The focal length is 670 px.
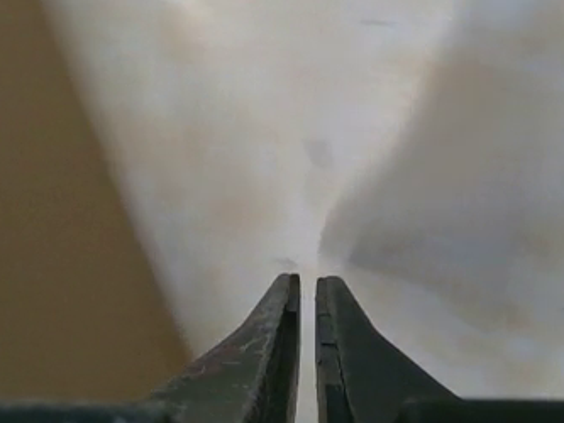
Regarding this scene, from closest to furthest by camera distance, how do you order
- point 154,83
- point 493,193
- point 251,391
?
point 251,391, point 493,193, point 154,83

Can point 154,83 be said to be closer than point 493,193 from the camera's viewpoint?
No

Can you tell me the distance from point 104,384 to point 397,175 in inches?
3.40

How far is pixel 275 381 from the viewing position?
9.6 cm

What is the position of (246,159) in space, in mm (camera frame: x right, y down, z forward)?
(-8, -12, 161)

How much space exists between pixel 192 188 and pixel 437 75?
6.8cm

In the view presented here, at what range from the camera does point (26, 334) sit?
0.478 ft

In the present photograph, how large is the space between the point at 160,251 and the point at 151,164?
2.4 centimetres

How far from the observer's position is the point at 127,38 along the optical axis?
0.530 ft

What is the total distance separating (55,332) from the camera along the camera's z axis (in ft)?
0.500

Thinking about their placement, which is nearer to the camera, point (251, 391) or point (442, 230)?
point (251, 391)

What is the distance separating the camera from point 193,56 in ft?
0.514

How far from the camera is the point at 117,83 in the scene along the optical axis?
16.7 centimetres

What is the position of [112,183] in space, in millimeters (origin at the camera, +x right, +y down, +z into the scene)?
(-44, -7, 174)

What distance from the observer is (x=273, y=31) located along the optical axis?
0.147 meters

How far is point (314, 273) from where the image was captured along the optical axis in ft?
0.540

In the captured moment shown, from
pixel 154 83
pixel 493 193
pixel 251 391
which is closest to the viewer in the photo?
pixel 251 391

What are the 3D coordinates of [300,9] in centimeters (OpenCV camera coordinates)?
(0.4, -4.4, 14.3)

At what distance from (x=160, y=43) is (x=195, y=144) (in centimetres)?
2.6

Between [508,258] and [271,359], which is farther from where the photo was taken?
[508,258]

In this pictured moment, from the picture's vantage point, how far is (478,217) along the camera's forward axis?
144 mm

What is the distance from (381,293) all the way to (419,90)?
0.164 feet
